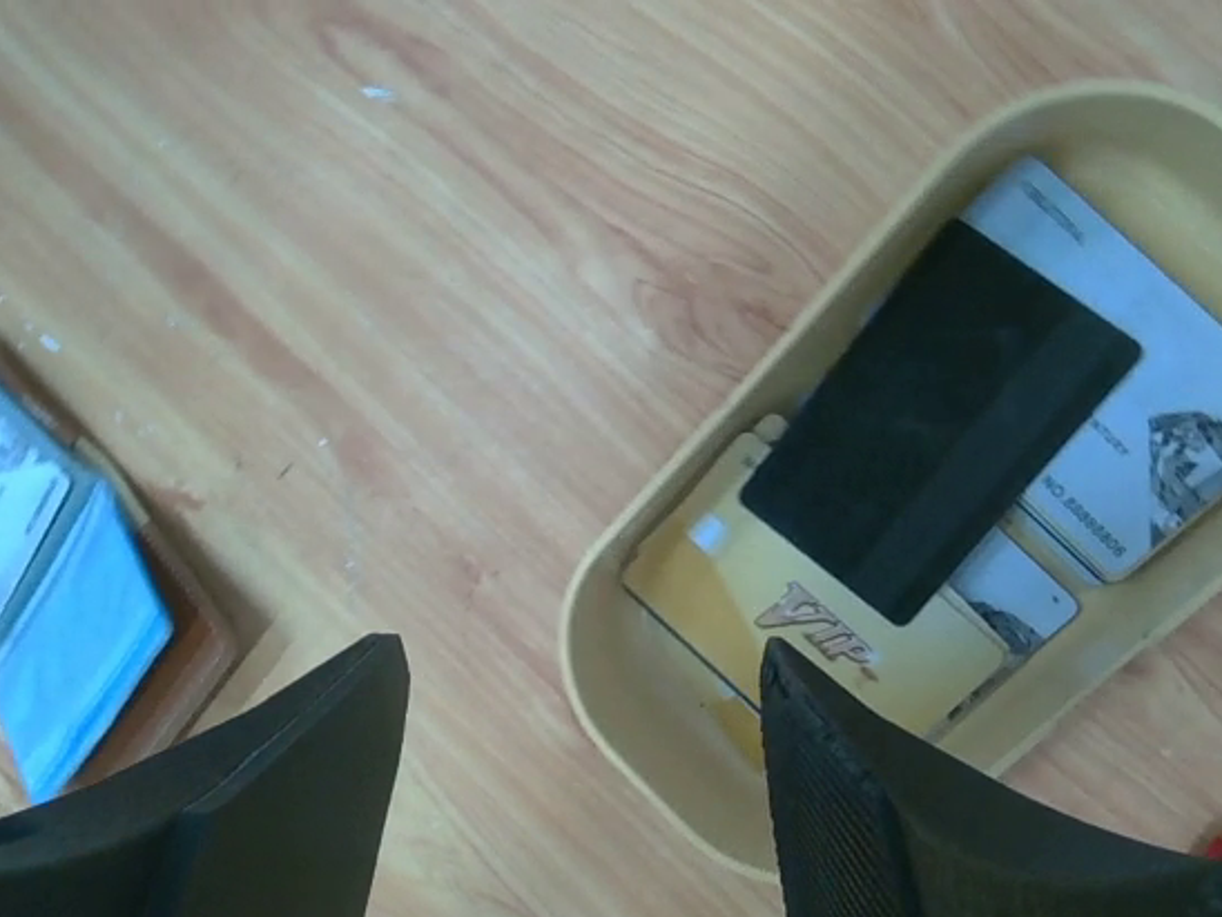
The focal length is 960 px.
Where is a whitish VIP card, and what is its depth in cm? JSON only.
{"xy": [1200, 413], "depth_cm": 21.3}
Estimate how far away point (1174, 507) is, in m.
0.217
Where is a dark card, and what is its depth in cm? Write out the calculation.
Pixel: (984, 362)
Edges: (823, 566), (1046, 284)
Apparent size = sqrt((1046 - 823)**2 + (566 - 284)**2) = 360 px
Physical size ~ 8.3 cm
Distance from the camera = focal length * physical size / apparent size = 960 * 8.3 / 360 = 22.1 cm
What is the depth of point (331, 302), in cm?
29.6
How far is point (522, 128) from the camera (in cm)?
26.9
